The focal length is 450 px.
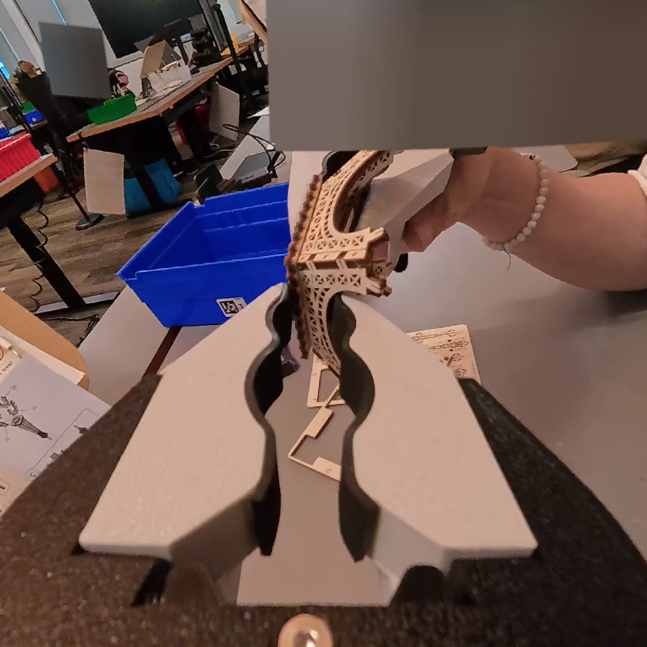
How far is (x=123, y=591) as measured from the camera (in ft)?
0.184

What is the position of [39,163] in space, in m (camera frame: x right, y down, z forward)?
(-1.258, -0.695, 1.943)

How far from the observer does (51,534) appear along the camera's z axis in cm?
6.2

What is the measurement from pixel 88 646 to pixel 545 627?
54 millimetres

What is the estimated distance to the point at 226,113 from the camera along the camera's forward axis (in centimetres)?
402.0

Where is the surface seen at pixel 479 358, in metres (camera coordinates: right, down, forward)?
(0.148, 0.035, 0.434)

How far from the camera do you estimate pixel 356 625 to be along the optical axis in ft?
0.166

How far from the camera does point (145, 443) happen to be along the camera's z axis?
0.256 feet

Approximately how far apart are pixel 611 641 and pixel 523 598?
0.010 m

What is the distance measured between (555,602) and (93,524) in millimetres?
65

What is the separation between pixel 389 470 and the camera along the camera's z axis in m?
0.075

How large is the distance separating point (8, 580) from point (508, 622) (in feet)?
0.214

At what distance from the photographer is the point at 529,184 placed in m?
0.297

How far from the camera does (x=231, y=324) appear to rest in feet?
0.371

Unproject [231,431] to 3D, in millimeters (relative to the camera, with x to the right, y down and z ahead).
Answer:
(-17, 20, 81)

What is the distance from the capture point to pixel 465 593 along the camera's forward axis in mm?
59
